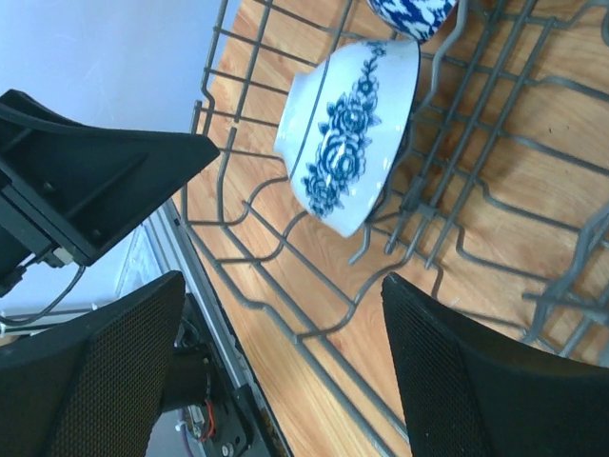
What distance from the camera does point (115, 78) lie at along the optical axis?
497 millimetres

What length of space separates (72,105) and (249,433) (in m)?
0.434

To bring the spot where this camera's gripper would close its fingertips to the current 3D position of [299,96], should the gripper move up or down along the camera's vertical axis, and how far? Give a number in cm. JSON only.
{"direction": "up", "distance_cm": 8.8}

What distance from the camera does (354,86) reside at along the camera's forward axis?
0.195 m

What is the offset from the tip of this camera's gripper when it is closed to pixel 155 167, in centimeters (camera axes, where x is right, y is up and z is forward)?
(-6.8, 5.0, 5.7)

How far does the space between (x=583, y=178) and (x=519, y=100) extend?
0.055 meters

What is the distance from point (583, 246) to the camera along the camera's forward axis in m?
0.196

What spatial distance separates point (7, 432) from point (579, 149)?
0.783 feet

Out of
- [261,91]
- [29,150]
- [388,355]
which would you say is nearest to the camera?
[29,150]

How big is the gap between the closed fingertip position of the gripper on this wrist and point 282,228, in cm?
23.6

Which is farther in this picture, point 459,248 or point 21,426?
point 459,248

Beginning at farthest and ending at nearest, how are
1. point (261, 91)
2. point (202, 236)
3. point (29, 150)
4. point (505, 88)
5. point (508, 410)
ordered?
point (202, 236) > point (261, 91) > point (505, 88) > point (29, 150) > point (508, 410)

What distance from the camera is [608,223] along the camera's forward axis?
0.191 metres

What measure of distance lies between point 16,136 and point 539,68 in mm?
261

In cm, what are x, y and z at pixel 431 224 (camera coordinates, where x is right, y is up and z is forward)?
(8.1, 0.3, 26.3)

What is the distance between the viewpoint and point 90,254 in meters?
0.194

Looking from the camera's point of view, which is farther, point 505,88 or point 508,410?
point 505,88

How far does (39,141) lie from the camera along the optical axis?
7.39 inches

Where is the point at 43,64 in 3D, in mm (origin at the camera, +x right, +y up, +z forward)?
(-294, 185, 451)

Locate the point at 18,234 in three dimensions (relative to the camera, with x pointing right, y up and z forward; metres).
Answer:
(-0.136, -0.003, 0.192)

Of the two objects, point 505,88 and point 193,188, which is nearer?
point 505,88

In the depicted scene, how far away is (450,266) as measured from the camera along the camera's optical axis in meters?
0.253

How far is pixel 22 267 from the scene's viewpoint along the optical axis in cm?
21.7

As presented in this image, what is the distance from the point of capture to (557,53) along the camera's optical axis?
0.686ft

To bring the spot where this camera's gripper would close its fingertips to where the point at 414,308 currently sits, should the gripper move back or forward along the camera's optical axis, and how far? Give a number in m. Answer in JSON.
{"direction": "back", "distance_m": 0.039}

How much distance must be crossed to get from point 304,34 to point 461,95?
0.178 m

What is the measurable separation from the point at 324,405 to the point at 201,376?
0.567 feet
